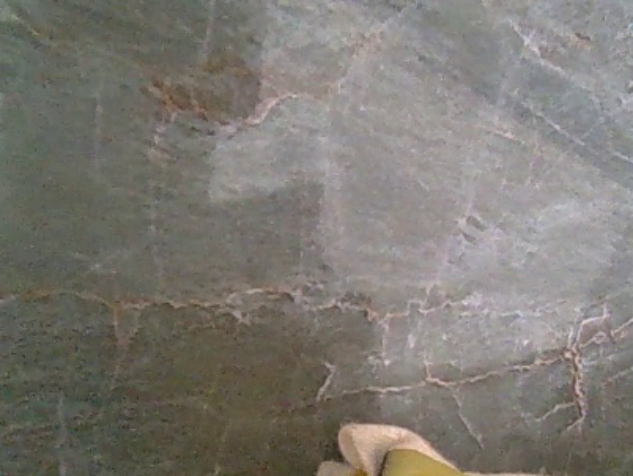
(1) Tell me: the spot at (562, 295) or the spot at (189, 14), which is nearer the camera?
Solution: spot at (189, 14)
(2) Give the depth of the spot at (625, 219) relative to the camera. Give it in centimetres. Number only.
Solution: 9.5
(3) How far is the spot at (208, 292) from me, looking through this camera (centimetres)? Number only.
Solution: 8.0
